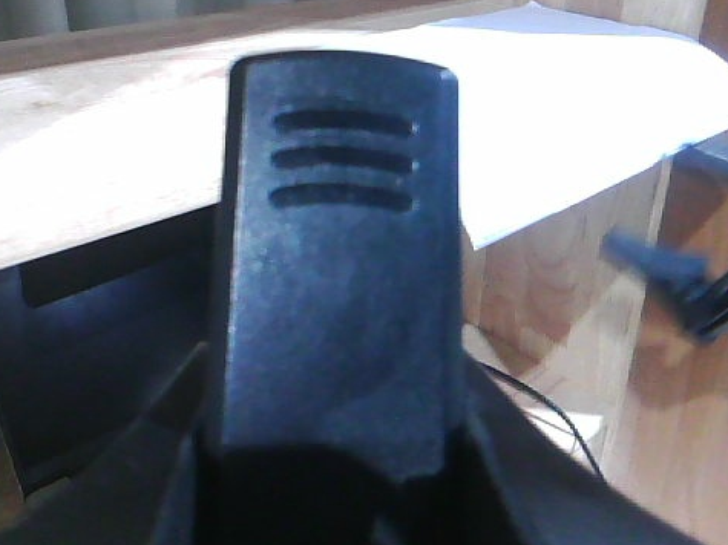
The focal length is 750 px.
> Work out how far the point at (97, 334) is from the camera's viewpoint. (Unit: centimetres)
Roughly 58 centimetres
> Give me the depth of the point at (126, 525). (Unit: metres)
Roughly 0.07 metres
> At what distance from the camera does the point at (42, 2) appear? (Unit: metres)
Roughly 0.58 metres
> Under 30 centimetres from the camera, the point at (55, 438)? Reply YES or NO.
NO
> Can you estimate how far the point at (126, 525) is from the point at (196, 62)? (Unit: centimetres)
Roughly 43 centimetres
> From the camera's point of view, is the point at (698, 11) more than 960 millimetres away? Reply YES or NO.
NO
